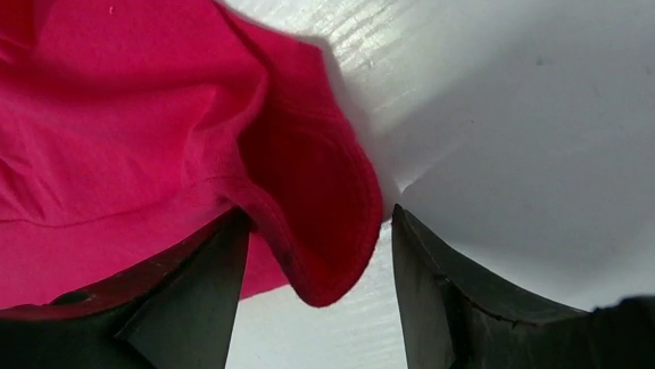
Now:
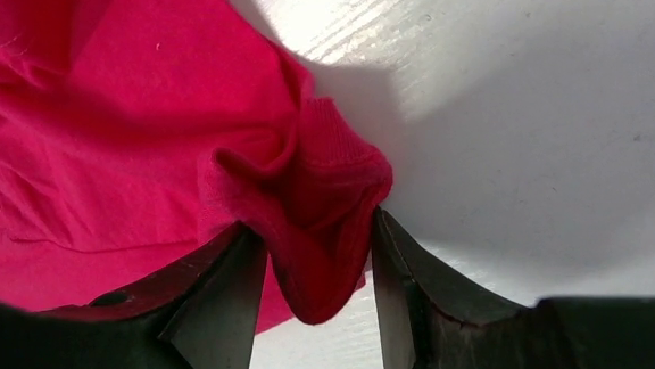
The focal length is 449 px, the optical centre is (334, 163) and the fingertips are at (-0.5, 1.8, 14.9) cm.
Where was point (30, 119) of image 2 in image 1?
[3, 94]
